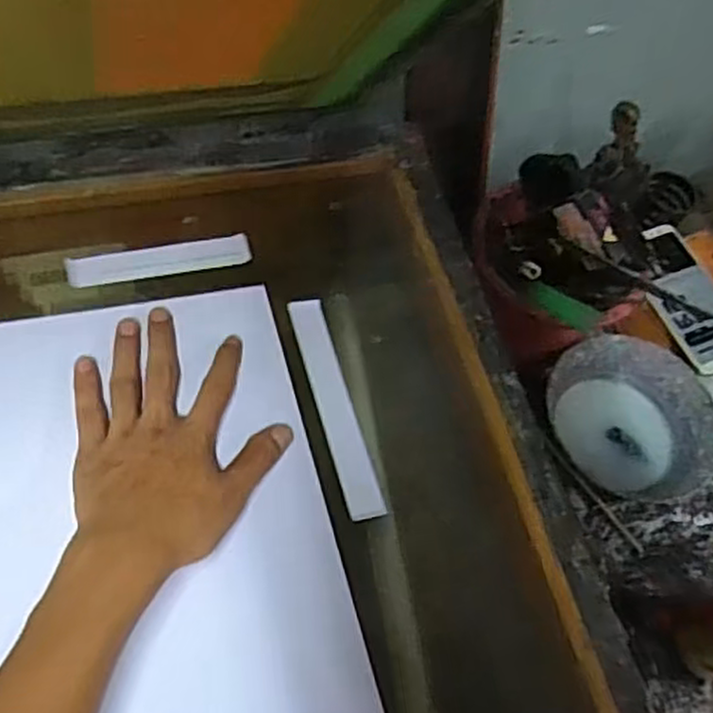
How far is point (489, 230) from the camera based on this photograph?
63.9 cm

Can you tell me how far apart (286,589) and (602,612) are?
0.667 feet

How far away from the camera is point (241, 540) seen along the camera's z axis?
445 mm

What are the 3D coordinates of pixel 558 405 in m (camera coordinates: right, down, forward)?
(0.184, 0.046, 0.688)

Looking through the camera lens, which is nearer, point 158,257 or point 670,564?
point 158,257

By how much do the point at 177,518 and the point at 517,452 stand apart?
0.238m

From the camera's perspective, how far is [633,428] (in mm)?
702

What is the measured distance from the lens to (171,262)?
1.775 ft

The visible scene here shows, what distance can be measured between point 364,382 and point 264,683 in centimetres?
26.2

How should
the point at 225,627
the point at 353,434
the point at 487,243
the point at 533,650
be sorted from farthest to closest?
the point at 487,243
the point at 533,650
the point at 353,434
the point at 225,627

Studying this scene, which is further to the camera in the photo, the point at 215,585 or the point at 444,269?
the point at 444,269

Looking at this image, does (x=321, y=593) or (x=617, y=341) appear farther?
(x=617, y=341)

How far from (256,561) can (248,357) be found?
5.64 inches

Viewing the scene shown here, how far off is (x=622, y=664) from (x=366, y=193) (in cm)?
42.9

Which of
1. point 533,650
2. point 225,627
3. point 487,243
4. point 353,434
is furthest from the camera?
point 487,243

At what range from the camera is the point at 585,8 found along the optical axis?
0.753 metres

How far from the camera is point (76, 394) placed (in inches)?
18.55

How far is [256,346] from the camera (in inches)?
20.53

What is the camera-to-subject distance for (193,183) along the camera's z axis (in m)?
0.587

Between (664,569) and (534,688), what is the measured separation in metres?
0.170

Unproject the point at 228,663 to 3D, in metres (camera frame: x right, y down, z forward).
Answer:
(-0.074, 0.177, 0.420)

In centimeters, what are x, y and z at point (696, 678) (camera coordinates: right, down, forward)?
(27.9, 26.5, 60.6)

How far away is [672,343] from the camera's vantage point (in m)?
0.716
